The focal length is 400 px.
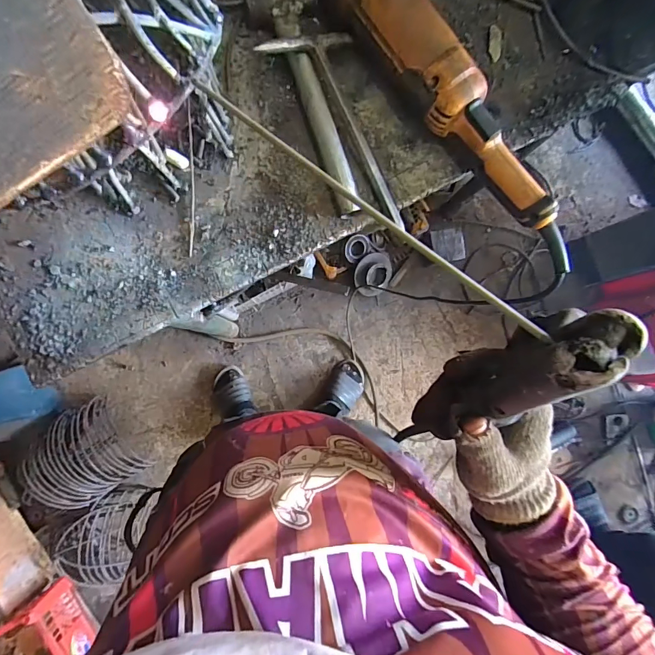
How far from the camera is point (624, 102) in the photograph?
4.214 feet

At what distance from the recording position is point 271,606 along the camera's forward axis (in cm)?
22.3

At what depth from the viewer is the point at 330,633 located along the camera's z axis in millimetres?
215

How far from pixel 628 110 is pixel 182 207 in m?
1.54

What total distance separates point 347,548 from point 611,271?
1308mm

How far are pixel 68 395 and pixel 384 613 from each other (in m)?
1.30

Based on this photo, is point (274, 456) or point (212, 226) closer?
point (274, 456)

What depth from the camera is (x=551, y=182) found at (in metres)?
1.30

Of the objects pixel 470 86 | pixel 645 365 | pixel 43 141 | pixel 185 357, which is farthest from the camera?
pixel 645 365

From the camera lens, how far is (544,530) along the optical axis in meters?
0.30

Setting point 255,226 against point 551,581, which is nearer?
point 551,581

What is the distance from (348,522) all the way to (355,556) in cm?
2.2

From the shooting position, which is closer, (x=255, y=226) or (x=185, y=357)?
(x=255, y=226)

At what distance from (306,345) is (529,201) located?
0.96 metres

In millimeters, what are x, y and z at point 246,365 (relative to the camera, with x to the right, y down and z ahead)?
(-257, 118, 1267)

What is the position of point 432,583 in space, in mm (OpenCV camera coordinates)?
(66, 160, 255)

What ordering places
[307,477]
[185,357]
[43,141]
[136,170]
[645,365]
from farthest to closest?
[645,365] → [185,357] → [136,170] → [307,477] → [43,141]

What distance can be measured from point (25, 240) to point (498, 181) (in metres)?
0.45

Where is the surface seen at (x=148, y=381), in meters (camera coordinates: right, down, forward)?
(-0.561, 0.168, 1.247)

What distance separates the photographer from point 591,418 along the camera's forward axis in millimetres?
1307

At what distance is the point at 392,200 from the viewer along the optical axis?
403mm

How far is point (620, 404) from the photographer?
130.8cm

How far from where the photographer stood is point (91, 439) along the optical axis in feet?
3.63
